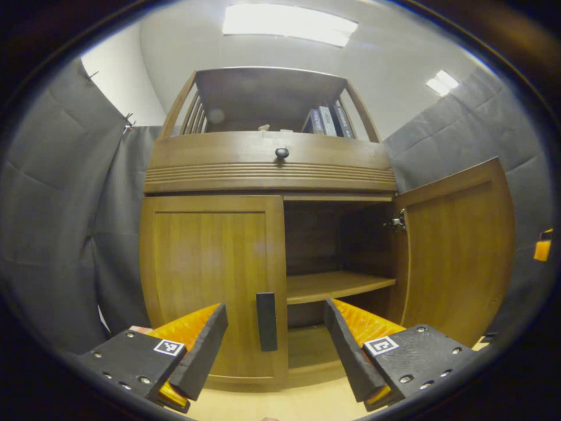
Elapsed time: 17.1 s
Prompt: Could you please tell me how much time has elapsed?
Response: 17.1 seconds

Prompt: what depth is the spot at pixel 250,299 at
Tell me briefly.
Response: Maybe 30.7 cm.

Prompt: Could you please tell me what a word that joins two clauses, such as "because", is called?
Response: It is called a conjunction.

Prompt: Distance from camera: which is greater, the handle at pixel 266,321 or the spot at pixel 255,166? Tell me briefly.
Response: Probably the spot at pixel 255,166.

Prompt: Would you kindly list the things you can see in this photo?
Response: I can see a wooden cabinet, some books, gray curtains, ceiling lights and a pair of gripper fingers.

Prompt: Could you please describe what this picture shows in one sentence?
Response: A two-fingered gripper is in front of a wooden cabinet, seen through a wide-angle lens.

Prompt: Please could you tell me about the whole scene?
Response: A wooden cabinet stands in a space enclosed by dark gray curtains, with lights on the ceiling above. Its right door is open on shelves inside, while its left door is closed. Black and orange gripper fingers reach in from the bottom of the view.

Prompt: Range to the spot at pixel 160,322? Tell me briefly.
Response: 25.5 cm, roughly.

